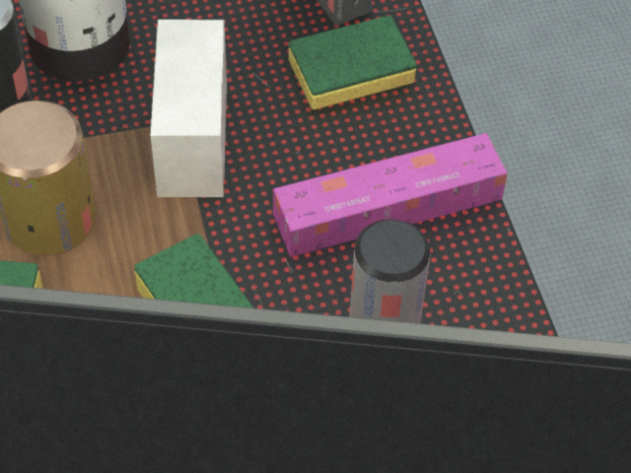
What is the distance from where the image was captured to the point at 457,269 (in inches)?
48.38

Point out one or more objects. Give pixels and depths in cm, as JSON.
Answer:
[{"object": "box", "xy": [388, 193], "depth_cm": 122.5}]

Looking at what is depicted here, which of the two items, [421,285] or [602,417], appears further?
[421,285]

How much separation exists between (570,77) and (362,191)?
3.288 feet

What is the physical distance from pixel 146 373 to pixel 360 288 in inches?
15.77

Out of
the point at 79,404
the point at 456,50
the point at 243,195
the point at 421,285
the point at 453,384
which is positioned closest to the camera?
the point at 453,384

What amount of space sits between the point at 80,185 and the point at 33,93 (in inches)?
6.93

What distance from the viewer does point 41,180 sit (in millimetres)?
1145

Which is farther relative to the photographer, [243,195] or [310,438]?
[243,195]

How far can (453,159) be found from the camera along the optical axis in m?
1.25

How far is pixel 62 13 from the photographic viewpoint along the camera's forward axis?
1262 mm

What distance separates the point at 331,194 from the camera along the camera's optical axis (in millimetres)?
1223

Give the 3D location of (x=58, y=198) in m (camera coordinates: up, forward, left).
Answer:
(0.029, 1.169, 0.194)

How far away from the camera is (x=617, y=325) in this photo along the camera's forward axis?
192.6 cm

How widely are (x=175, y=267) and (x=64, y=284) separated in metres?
0.10

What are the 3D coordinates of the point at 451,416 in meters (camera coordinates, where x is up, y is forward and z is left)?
(-0.083, 0.712, -0.062)

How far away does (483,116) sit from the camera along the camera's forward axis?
2.11 metres

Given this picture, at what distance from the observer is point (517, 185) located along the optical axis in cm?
204.8
